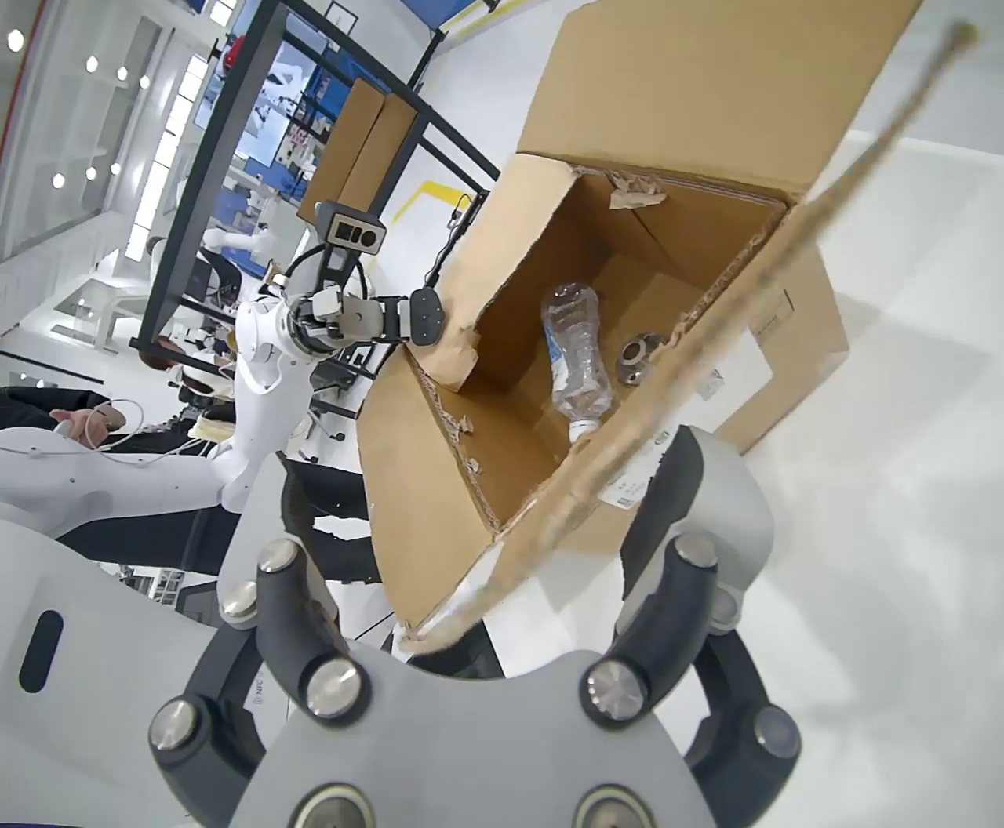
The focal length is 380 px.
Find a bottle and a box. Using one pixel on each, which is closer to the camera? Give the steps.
Bottle: pixel (580, 392), depth ≈ 38.5 cm
Box: pixel (371, 128), depth ≈ 77.2 cm
Depths: 38.5 < 77.2
Answer: bottle
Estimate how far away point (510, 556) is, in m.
0.23
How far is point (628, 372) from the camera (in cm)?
38.2
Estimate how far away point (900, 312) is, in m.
0.24
